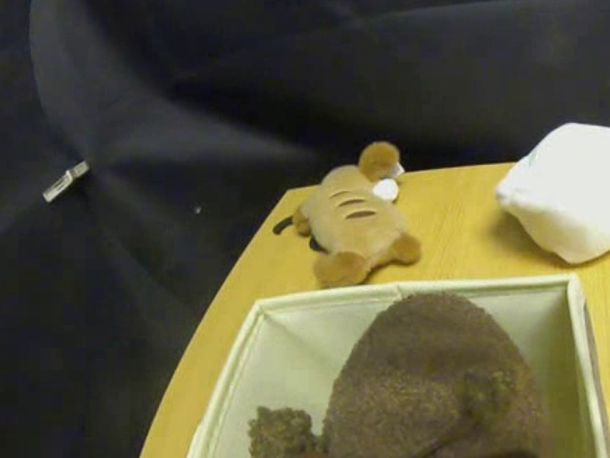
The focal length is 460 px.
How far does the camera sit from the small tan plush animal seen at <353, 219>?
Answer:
The scene depth at the small tan plush animal seen at <353, 219> is 50.7 cm.
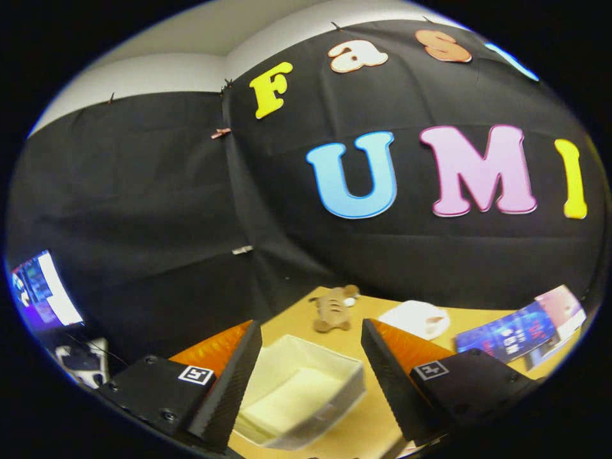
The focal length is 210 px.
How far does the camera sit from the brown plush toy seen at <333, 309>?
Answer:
The scene depth at the brown plush toy seen at <333, 309> is 60.5 cm.
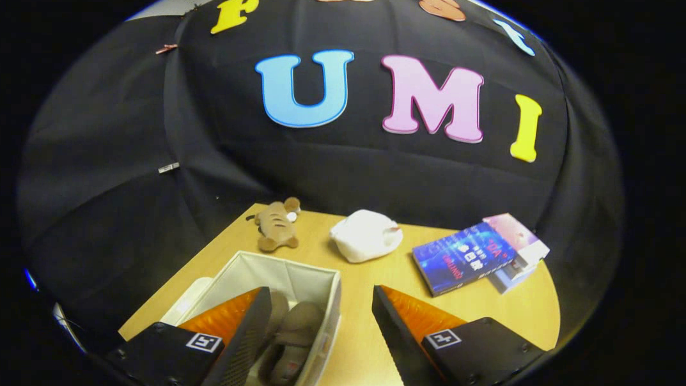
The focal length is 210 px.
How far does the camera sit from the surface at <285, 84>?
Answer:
The scene depth at the surface at <285, 84> is 58.9 cm.
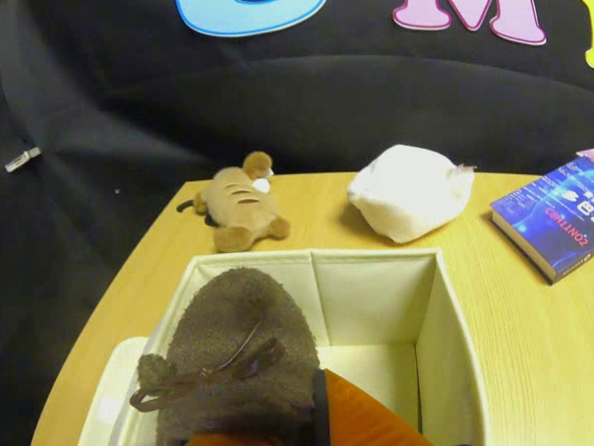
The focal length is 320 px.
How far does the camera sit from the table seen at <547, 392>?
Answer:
The scene depth at the table seen at <547, 392> is 21.6 cm.
